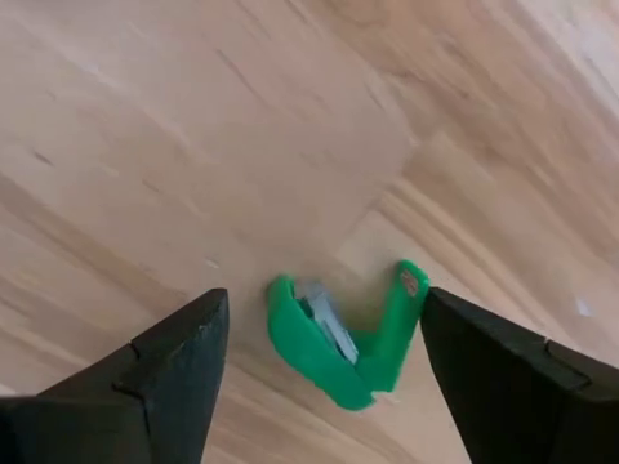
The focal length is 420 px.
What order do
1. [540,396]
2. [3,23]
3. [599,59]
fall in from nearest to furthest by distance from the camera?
1. [540,396]
2. [3,23]
3. [599,59]

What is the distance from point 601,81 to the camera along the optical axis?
11.0 centimetres

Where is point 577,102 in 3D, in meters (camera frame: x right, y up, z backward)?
(0.069, 0.034, -0.111)

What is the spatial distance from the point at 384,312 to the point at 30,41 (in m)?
0.11

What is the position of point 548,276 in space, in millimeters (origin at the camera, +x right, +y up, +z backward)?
(70, -13, -125)

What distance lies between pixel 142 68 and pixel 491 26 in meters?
0.08

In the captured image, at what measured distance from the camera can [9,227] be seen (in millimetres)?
100

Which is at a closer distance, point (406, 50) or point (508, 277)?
point (406, 50)

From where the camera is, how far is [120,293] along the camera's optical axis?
0.11m

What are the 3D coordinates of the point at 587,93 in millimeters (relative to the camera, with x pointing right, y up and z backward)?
(72, 36, -110)

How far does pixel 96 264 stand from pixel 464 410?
9.4cm

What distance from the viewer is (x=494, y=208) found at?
11.7cm

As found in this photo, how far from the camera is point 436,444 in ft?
0.46

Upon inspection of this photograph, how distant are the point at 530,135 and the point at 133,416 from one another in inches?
4.38

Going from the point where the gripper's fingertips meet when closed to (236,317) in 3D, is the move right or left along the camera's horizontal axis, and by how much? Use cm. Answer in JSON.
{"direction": "left", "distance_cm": 2.6}

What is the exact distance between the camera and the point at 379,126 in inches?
4.17

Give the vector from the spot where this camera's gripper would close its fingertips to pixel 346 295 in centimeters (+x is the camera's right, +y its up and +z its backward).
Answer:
(0.5, 0.1, -0.9)

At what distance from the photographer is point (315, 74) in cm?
10.0

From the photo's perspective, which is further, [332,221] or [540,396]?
[332,221]

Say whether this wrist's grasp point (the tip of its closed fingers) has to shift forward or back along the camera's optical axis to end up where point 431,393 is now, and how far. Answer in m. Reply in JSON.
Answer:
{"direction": "forward", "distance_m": 0.023}

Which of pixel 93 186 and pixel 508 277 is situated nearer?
pixel 93 186

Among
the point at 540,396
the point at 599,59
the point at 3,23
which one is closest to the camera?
the point at 540,396

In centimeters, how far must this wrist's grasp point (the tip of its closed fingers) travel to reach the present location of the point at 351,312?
1.3

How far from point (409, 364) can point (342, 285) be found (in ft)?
0.11

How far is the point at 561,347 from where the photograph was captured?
0.07m

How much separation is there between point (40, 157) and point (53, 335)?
0.05 m

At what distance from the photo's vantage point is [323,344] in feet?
0.36
